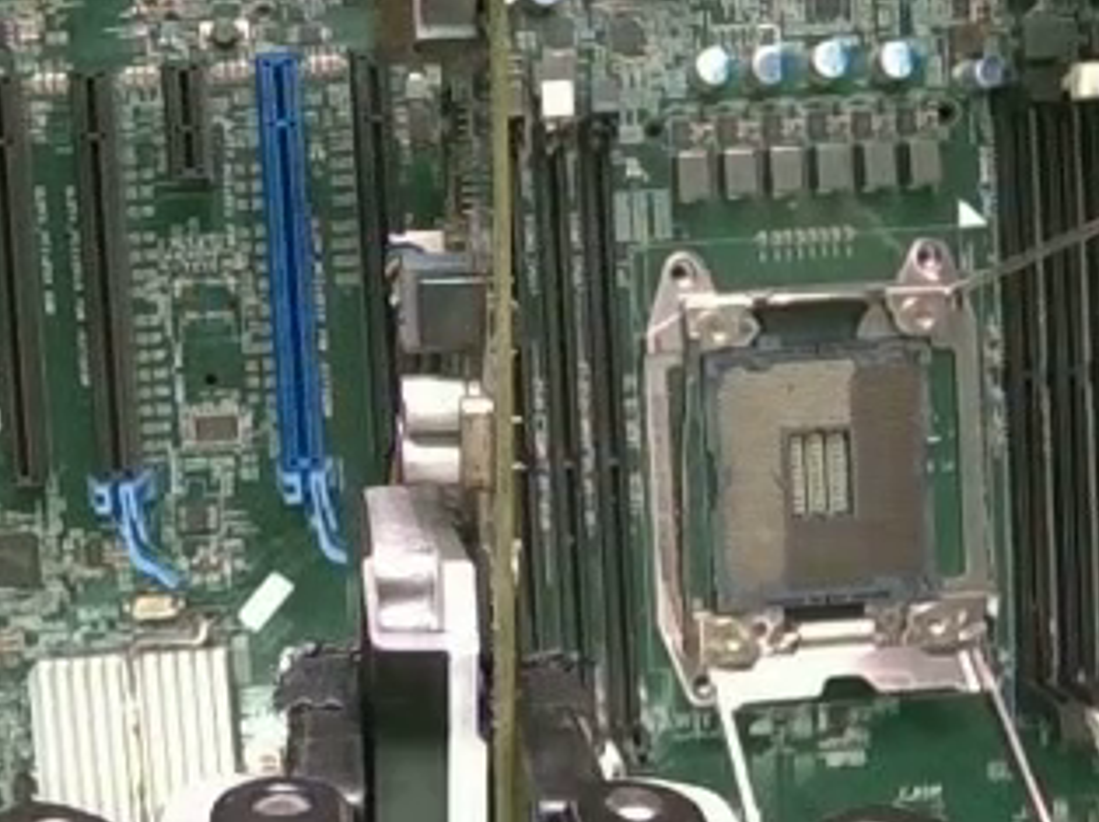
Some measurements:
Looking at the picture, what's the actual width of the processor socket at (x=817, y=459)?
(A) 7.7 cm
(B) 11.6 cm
A
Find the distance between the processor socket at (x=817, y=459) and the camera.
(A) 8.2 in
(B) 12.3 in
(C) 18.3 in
B
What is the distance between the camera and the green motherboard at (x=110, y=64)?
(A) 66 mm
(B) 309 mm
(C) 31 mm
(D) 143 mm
B
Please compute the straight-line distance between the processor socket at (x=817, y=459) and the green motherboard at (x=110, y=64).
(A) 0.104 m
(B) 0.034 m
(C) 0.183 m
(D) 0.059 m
C
